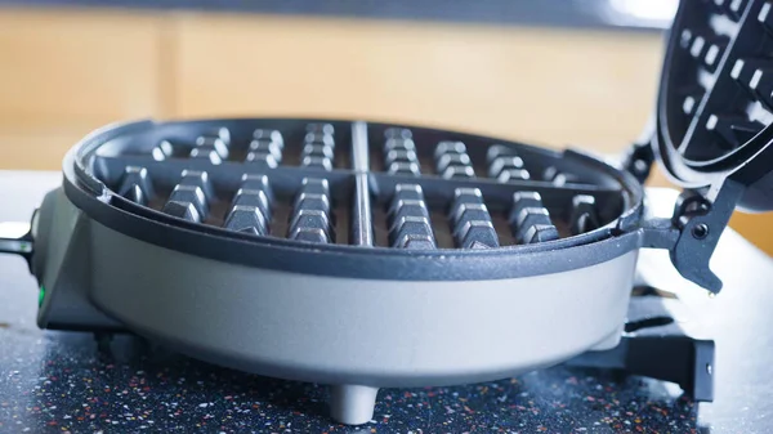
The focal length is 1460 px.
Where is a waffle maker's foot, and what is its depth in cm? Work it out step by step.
Position in the image: (352, 403)
Endpoints: (330, 405), (375, 402)
Size in pixels = √((375 - 330)² + (405 - 402)²) = 45 px
Real size ≈ 1.4 cm
Depth = focal length · real size / size in pixels = 1460 · 1.4 / 45 = 45.4 cm
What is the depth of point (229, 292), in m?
0.431
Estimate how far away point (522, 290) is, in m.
0.436
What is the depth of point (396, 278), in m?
0.424
